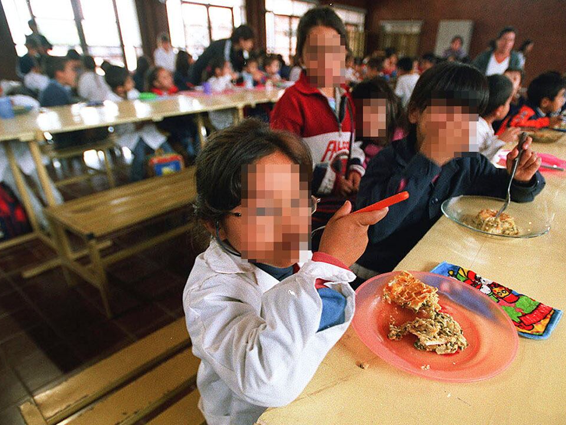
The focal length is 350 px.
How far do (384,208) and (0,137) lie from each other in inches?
102

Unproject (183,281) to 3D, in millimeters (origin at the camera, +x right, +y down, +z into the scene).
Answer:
(-655, 461, 2417)

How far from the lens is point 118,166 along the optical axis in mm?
4538

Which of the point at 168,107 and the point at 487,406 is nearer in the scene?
the point at 487,406

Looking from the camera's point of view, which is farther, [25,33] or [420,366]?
[25,33]

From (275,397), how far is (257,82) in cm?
529

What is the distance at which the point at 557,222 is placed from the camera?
1168 millimetres

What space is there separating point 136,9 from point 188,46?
1347mm

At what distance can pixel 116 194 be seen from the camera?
2.41m

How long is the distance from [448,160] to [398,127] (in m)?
0.91

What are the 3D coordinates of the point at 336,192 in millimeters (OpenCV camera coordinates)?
(278, -101, 1765)

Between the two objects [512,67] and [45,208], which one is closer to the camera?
[45,208]

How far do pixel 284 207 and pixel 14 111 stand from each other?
133 inches

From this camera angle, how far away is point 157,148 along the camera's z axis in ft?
12.7

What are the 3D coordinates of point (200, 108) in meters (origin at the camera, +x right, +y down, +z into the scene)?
(-0.79, -1.02, 3.52)

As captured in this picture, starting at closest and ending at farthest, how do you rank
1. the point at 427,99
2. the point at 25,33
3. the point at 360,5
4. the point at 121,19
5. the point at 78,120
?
1. the point at 427,99
2. the point at 78,120
3. the point at 25,33
4. the point at 121,19
5. the point at 360,5

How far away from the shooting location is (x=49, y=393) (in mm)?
1061

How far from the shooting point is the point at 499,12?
964cm

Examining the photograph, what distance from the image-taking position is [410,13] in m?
11.3

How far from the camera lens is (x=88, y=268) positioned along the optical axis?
2403 mm

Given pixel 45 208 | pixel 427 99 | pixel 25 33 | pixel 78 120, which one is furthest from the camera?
pixel 25 33

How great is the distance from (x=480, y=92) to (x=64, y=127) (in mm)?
2677

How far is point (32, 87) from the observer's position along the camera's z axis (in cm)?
453
